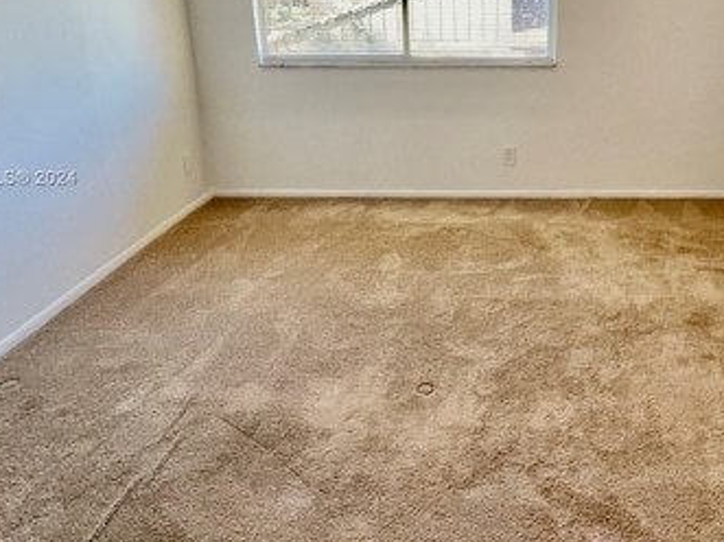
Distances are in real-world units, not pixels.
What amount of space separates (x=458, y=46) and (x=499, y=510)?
2791mm

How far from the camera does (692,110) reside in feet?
11.5

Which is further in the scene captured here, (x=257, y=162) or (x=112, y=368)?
(x=257, y=162)

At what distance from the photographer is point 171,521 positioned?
188 cm

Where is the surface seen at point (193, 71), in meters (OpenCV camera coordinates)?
(-0.99, -1.24, 4.04)

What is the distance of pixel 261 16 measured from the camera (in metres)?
3.88

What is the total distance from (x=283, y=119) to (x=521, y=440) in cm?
275

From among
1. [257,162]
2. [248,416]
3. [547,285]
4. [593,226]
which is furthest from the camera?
[257,162]

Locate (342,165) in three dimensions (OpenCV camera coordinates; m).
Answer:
(-0.10, -0.69, 4.12)

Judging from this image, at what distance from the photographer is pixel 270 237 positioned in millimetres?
3662

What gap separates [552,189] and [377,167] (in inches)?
44.5

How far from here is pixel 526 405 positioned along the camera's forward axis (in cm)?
210

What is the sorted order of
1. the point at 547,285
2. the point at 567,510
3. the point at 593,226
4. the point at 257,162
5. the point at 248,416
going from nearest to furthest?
1. the point at 567,510
2. the point at 248,416
3. the point at 547,285
4. the point at 593,226
5. the point at 257,162

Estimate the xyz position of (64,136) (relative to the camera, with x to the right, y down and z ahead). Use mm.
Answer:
(-1239, -603, 3006)

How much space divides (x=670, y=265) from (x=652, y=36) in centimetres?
146

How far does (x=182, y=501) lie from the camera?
1.94 m

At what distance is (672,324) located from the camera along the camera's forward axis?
7.98ft

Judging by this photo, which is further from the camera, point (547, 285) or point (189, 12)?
point (189, 12)

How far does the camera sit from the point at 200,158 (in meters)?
4.24

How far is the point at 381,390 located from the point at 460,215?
1716 millimetres

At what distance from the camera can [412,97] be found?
3840 millimetres

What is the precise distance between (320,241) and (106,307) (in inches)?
40.4

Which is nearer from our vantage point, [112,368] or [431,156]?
[112,368]
